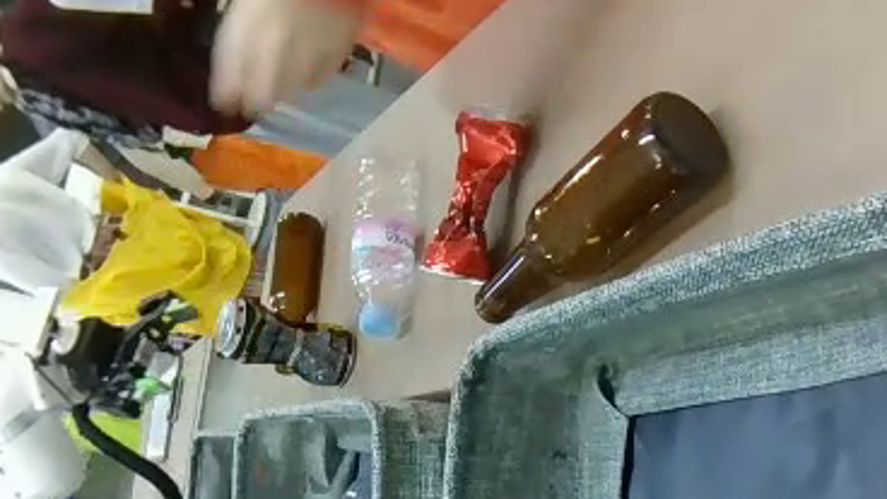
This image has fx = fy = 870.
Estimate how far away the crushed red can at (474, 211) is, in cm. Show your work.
True size ≈ 11.8 cm
Edge pixels: (458, 278), (498, 114)
Apparent size = √((498 - 458)² + (278 - 114)²) = 169 px
Distance from the camera = focal length · true size / apparent size = 870 · 11.8 / 169 = 60.7 cm
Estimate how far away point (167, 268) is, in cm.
257.1
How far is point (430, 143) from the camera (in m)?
0.775
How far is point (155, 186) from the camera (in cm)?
275.8
